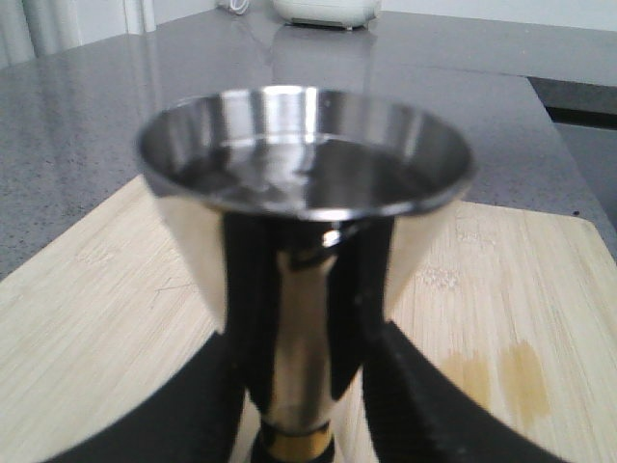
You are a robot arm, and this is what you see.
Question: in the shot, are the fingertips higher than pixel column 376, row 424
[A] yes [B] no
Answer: A

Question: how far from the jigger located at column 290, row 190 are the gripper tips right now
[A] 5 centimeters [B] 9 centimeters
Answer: A

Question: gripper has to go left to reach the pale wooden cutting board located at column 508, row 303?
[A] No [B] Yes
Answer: A

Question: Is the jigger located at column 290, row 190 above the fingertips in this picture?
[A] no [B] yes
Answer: B

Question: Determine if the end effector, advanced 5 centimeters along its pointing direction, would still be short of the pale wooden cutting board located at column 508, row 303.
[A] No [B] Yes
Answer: B

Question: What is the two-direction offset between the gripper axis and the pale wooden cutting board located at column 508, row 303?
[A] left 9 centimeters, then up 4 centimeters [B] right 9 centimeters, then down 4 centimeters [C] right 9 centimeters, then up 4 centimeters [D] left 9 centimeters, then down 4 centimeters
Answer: B

